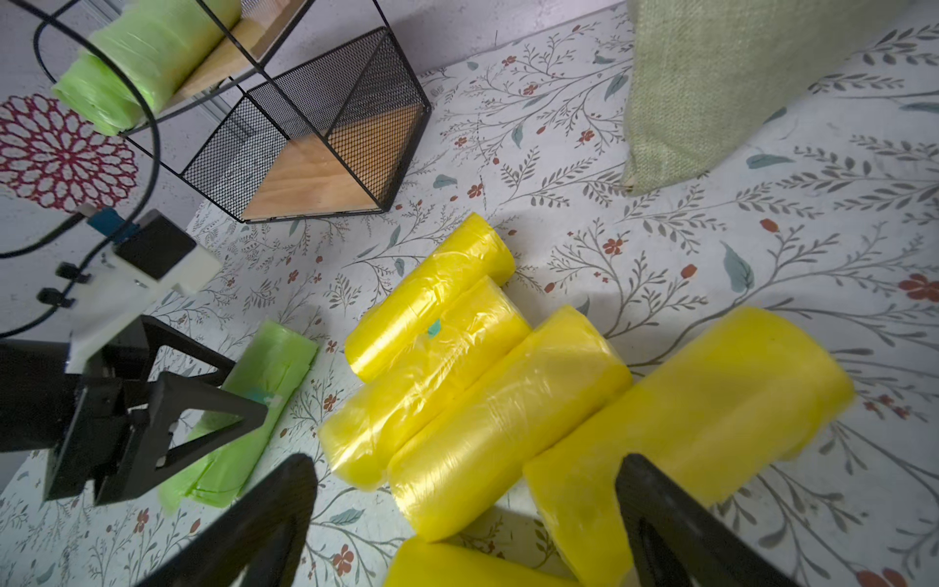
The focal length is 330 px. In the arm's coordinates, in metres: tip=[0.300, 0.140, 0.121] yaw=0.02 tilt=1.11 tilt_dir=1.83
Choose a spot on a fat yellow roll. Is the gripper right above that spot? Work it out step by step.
Fat yellow roll: pixel (701, 407)
Going straight down, the gripper lands at: (532, 492)
Offset right in the picture: about 0.074 m
Offset up in the picture: about 0.028 m
Picture right, in the arm's axes = (cos(yaw), sin(yaw)) = (cos(0.02), sin(0.02)) = (1.000, 0.020)
Picture up, in the arm's axes = (-sin(yaw), cos(yaw)) = (-0.020, 1.000)
Move = offset right * picture right + offset up * picture up = 0.074 * (1.000, 0.020) + 0.028 * (-0.020, 1.000) = (0.073, 0.029) m
Target = tip + move = (0.300, 0.140) + (0.073, 0.029) = (0.373, 0.169) m
Length of the move = sqrt(0.073^2 + 0.029^2) = 0.079 m
Lined up (within 0.02 m)? 0.079 >= 0.02, so no
